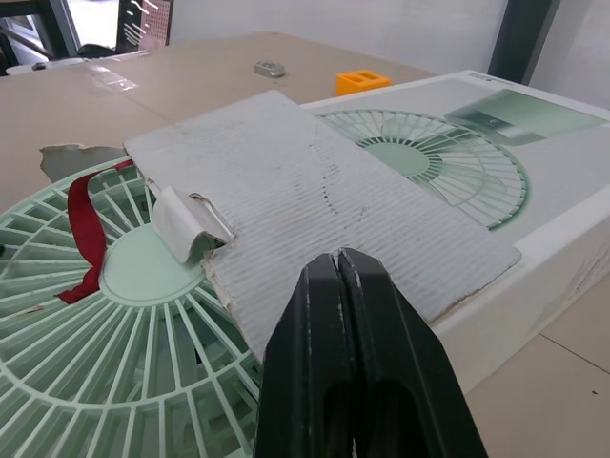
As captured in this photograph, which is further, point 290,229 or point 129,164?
point 129,164

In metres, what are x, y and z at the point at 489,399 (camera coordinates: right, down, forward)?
(0.080, 0.071, 0.158)

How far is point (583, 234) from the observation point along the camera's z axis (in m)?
0.128

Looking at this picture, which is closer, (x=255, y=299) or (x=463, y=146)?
(x=255, y=299)

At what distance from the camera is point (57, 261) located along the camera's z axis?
133 millimetres

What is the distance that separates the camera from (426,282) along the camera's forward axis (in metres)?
0.103

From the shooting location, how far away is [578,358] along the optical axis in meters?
0.175

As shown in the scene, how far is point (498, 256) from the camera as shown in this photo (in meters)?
0.112

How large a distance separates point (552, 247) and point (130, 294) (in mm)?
135

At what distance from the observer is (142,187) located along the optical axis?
14.9 centimetres

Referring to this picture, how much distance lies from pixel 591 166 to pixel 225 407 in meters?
0.174

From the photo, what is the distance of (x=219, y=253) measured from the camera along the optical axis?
0.361ft

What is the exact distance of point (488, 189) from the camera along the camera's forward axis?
143mm

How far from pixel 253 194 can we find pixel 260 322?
5.4 cm

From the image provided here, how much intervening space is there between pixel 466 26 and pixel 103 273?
0.710 m

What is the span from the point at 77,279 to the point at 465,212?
0.136 metres

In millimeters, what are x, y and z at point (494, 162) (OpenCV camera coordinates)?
(82, -30, 159)

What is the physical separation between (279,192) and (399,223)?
4.3cm

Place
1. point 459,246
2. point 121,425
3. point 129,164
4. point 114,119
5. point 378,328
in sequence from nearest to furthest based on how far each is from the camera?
point 378,328
point 121,425
point 459,246
point 129,164
point 114,119

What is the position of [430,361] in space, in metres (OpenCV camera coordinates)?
(0.022, 0.022, 0.064)

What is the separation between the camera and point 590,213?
134 mm

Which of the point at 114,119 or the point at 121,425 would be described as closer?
the point at 121,425

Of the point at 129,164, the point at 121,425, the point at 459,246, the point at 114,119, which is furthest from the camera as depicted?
the point at 114,119
